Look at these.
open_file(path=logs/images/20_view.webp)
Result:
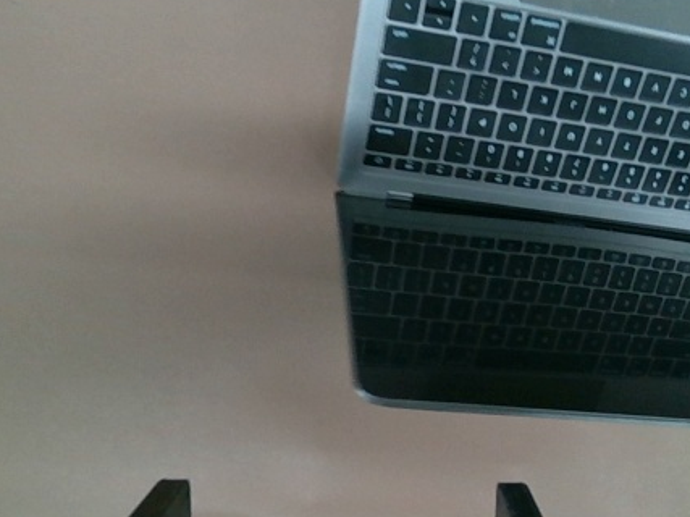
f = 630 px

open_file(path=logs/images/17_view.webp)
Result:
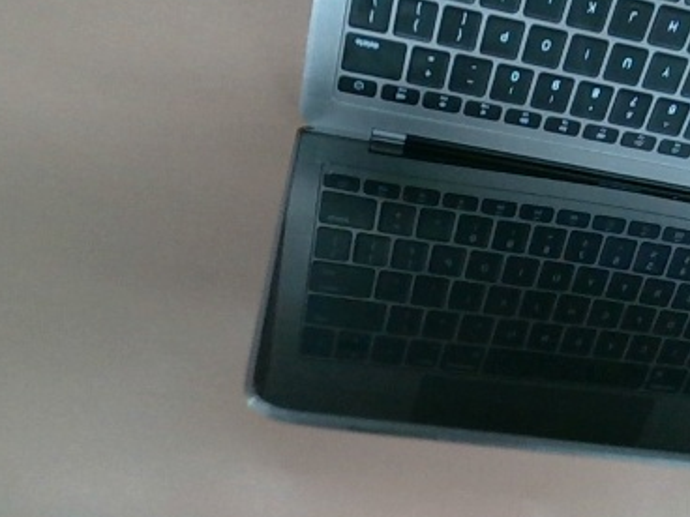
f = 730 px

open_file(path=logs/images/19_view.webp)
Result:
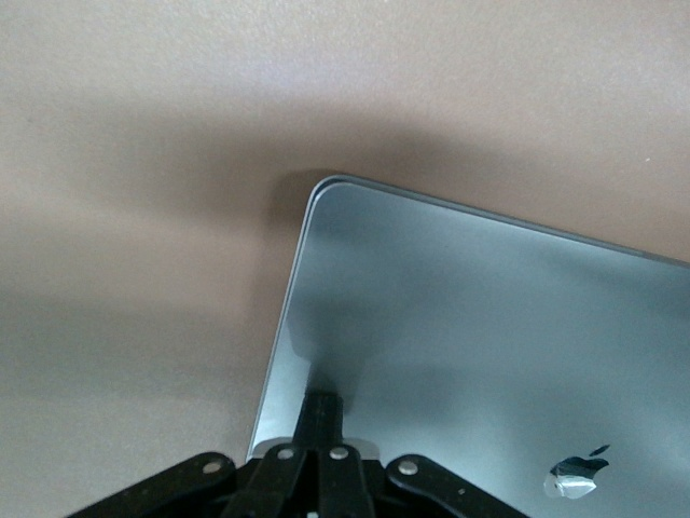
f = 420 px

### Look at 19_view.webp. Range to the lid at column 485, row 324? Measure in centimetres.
16.1

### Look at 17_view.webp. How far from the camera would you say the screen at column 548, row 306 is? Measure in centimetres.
21.6

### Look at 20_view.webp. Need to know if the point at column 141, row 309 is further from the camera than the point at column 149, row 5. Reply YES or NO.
YES

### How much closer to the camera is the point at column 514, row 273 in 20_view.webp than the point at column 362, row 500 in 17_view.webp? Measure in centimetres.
13.4

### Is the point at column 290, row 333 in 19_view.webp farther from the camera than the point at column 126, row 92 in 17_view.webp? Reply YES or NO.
NO

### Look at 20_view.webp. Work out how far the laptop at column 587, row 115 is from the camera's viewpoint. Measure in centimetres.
36.8

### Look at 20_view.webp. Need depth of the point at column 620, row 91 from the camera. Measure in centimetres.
36.2

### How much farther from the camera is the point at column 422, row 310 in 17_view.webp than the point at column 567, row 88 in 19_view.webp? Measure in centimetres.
6.8

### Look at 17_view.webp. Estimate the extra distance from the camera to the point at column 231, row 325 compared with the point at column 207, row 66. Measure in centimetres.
6.0

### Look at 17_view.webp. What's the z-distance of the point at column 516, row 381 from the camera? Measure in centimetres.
17.5

